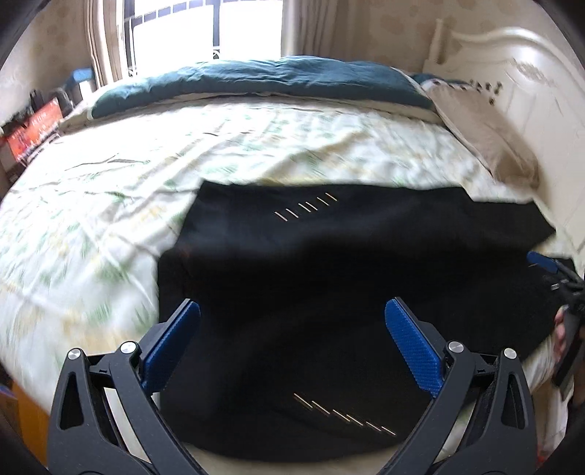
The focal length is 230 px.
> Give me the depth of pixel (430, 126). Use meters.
0.599 m
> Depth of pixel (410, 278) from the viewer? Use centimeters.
21.3 cm
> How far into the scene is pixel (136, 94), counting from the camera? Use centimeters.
54.6 cm
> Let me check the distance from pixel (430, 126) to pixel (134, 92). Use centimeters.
106.7 cm
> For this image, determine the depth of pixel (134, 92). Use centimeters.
54.5 cm
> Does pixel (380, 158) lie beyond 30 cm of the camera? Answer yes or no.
Yes
